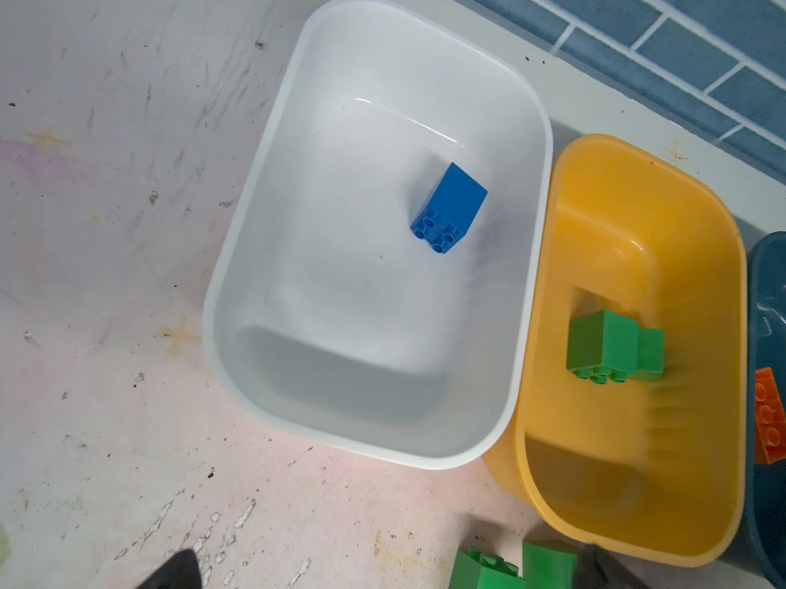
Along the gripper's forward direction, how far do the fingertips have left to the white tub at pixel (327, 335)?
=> 15.9 centimetres along the approach axis.
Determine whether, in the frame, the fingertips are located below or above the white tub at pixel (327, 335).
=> In the frame, the fingertips are below the white tub at pixel (327, 335).
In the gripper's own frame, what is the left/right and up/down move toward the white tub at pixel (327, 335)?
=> Shift 3.6 centimetres left and 2.2 centimetres down.
